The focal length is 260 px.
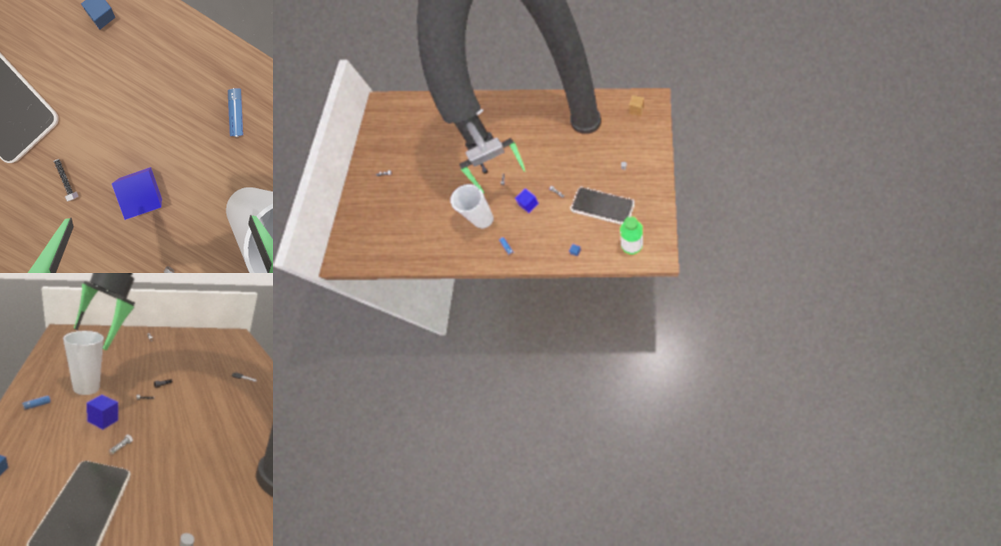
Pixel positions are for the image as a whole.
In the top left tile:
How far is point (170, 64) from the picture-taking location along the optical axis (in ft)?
0.960

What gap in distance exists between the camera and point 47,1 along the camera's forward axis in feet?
1.016

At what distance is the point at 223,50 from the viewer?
11.27 inches

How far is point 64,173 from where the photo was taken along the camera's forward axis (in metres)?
0.298

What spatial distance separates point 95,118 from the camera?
0.301 m

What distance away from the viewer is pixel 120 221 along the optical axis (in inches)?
11.66

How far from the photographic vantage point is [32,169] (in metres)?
0.309

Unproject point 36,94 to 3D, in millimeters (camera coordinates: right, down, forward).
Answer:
(-105, -44, 302)

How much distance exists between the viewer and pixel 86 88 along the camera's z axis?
30.3 cm
